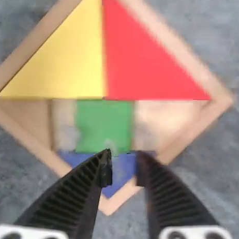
### Estimate the distance from the camera to the square wooden tray at column 20, row 118. Roughly is fine.
156 mm

### Give an estimate of the distance between the square wooden tray at column 20, row 118 and pixel column 163, row 92. Roughly is fine.
95 mm

### Pixel column 163, row 92 — depth? Roughly is fine.
153 mm

### Less than 180 mm from the camera: is that where pixel column 62, row 234 is?
yes

### Report the depth value at pixel column 177, row 227. Roughly is fine.
78 mm

### What's the range from the camera to pixel column 64, row 22? Roughly is fine.
147 mm

### Say the depth of pixel column 177, row 107. Roughly is fine.
157 mm

### How far into the scene is pixel column 214, row 70, counting from the camera? Roughly is fine.
155 mm

